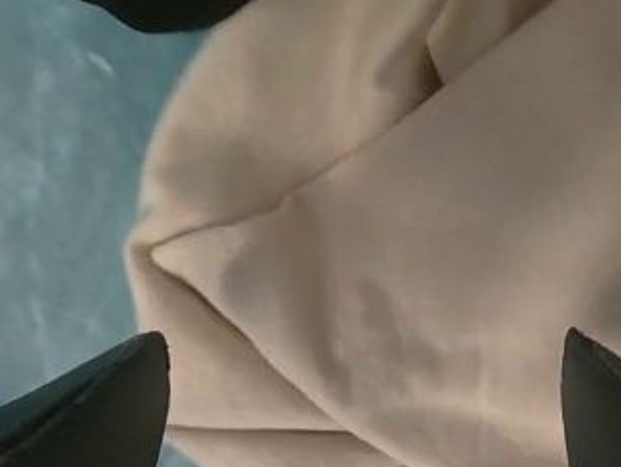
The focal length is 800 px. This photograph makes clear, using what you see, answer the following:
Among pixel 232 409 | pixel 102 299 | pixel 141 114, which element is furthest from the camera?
pixel 102 299

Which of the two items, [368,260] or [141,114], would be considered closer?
[368,260]

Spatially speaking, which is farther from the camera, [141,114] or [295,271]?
[141,114]

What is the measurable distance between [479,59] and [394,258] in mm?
42

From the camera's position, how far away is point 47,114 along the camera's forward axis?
24.0 cm

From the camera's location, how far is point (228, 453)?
17.6 centimetres

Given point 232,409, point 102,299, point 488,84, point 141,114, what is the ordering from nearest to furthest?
point 488,84
point 232,409
point 141,114
point 102,299

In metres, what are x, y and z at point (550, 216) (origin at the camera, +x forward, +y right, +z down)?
(0.151, 0.047, -0.003)

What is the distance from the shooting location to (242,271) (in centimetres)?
16.2

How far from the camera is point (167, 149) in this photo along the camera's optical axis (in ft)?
0.542

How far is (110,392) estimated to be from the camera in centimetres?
12.2

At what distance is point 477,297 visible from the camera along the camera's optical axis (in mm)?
158

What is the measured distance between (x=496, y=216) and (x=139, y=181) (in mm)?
118

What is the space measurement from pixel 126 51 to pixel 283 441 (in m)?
0.116

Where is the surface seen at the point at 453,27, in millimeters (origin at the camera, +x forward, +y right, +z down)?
(151, 27, -39)

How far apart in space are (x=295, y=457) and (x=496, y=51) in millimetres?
95

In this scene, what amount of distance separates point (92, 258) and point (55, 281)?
0.057ft

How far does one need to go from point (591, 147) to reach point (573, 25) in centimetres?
2.3

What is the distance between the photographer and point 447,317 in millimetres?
160

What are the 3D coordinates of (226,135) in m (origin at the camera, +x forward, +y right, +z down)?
(0.164, -0.017, -0.020)

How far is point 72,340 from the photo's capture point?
0.264 metres

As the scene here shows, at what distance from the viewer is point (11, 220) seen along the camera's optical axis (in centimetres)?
25.8

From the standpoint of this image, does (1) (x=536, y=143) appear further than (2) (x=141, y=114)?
No
